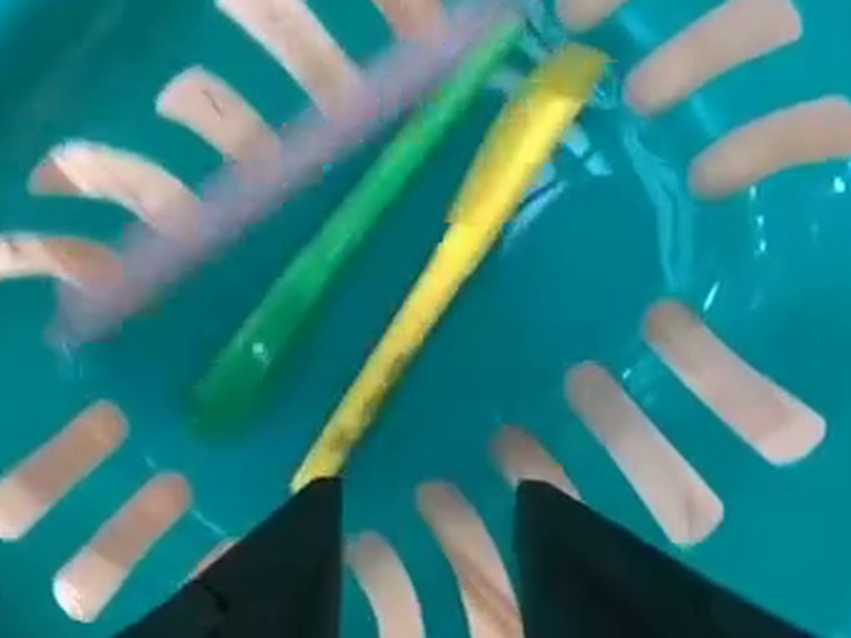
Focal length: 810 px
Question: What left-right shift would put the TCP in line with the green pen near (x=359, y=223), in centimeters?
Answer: 1.3 left

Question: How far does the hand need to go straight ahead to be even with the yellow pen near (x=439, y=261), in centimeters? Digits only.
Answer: 10.7

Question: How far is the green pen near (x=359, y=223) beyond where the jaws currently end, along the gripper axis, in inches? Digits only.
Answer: 4.2

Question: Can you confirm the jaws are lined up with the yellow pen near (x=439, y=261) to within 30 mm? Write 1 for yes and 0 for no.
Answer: 1

